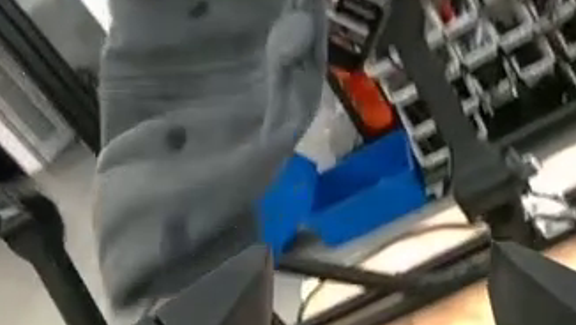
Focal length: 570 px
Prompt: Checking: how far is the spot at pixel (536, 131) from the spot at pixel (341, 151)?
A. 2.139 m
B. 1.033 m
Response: B

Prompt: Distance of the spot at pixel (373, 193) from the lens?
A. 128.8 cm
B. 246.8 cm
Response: B

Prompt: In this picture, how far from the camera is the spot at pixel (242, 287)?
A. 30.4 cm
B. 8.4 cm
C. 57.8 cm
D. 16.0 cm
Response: B

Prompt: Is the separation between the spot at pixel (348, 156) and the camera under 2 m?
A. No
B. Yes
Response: A

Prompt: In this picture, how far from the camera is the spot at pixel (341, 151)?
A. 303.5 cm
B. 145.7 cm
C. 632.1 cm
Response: A

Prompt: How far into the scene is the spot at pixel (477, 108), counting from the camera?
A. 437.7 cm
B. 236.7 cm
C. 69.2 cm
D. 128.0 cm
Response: B

